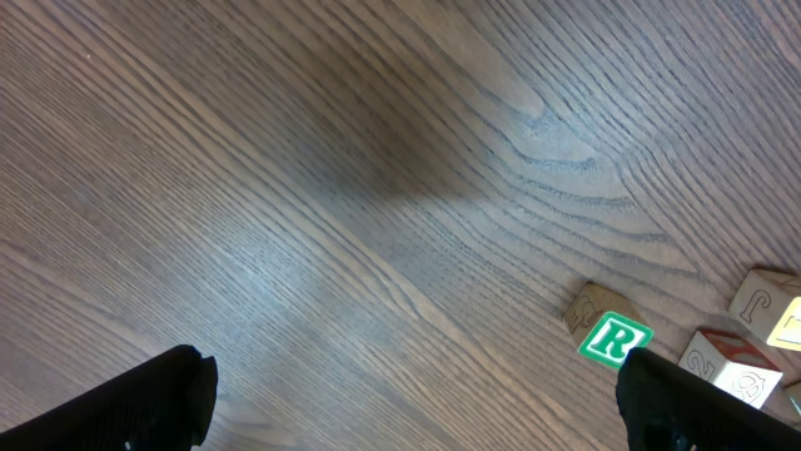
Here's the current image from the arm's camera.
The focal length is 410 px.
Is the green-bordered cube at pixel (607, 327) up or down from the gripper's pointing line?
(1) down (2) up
1
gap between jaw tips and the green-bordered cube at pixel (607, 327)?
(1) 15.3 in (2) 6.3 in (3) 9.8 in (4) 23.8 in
2
